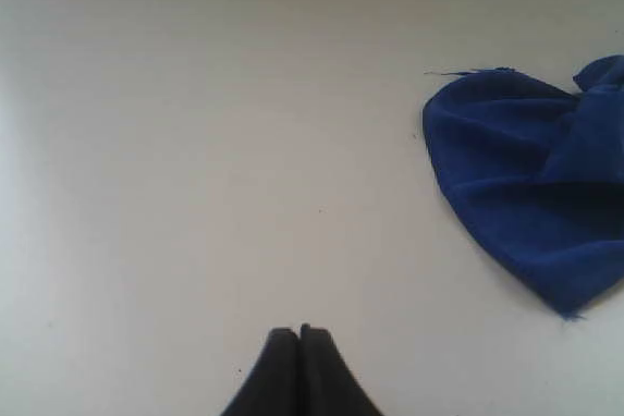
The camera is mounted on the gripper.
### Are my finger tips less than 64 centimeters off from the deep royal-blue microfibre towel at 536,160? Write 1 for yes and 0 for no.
1

